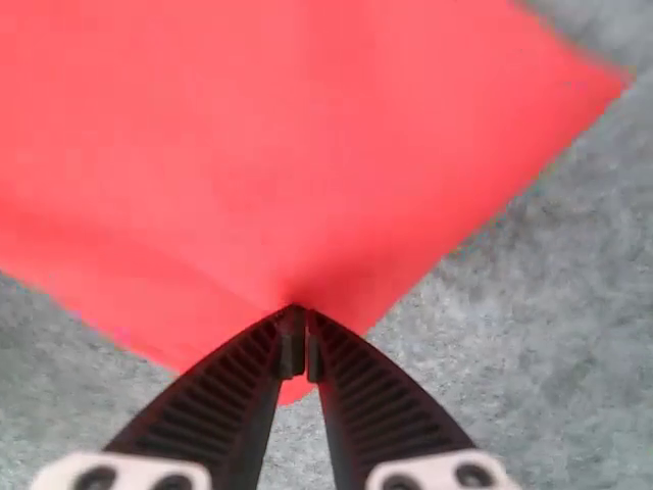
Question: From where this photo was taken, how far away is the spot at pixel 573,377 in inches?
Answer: 7.2 inches

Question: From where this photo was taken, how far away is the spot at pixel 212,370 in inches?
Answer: 4.0 inches

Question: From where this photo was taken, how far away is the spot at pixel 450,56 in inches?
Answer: 5.2 inches

